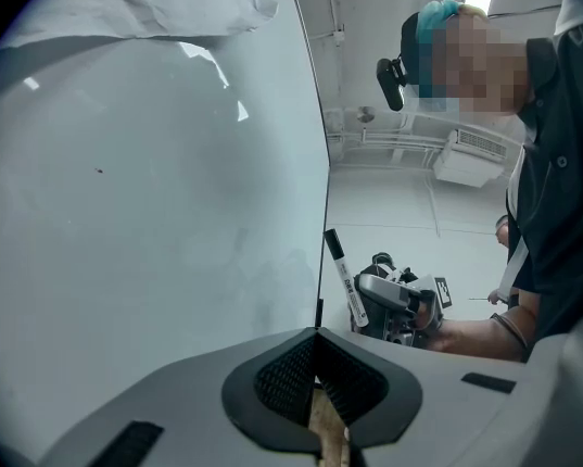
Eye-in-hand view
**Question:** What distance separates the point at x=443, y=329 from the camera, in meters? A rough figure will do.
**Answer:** 0.16 m

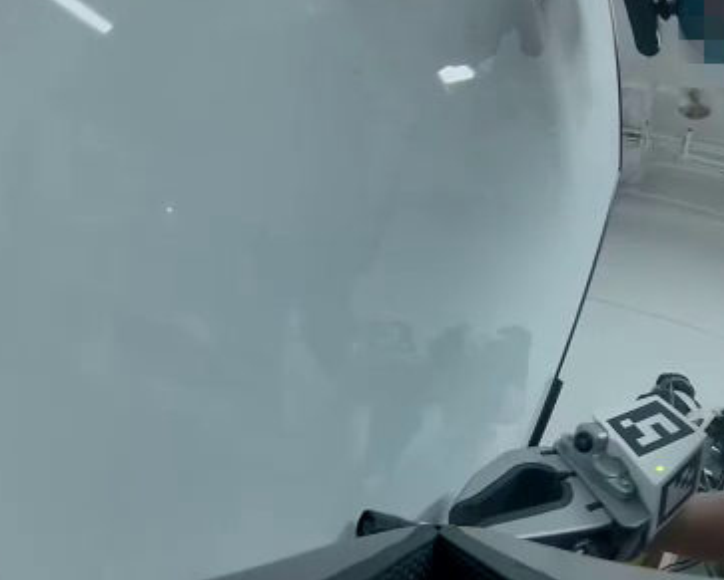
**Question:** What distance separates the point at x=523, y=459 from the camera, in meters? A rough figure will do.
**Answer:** 0.19 m

